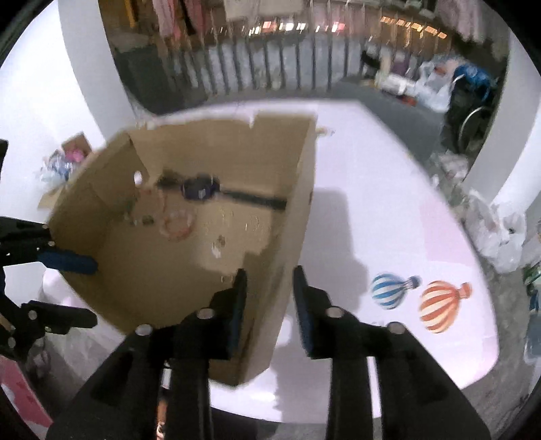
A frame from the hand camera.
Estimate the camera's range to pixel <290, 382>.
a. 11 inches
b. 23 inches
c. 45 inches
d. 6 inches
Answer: d
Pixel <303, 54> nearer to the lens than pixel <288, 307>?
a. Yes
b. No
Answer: b
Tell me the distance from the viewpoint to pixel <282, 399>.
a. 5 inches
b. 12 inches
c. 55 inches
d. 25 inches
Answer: a
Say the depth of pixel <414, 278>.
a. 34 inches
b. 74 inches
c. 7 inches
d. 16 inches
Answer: c
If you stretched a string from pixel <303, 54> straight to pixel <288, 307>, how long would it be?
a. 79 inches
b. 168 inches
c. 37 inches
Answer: a
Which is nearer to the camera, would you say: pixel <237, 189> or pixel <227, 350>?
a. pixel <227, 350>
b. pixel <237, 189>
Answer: a
